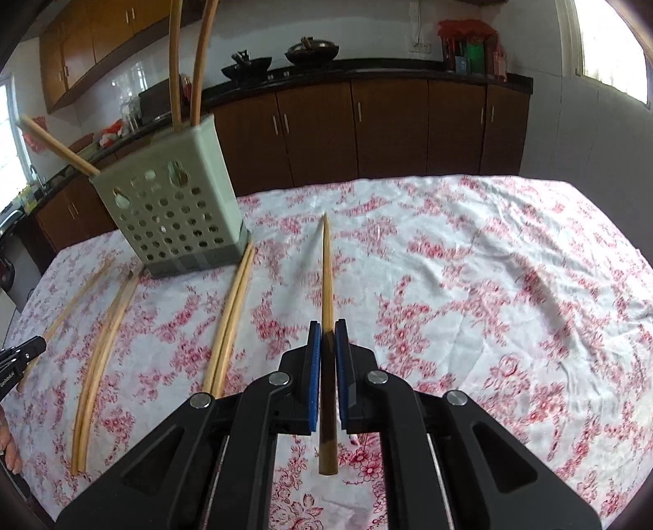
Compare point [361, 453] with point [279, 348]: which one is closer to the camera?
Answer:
point [361, 453]
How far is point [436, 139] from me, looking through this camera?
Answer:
~124.1 centimetres
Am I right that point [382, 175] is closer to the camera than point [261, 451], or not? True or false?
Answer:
false
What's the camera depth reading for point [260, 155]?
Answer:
~129.3 centimetres
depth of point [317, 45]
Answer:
~102.6 centimetres
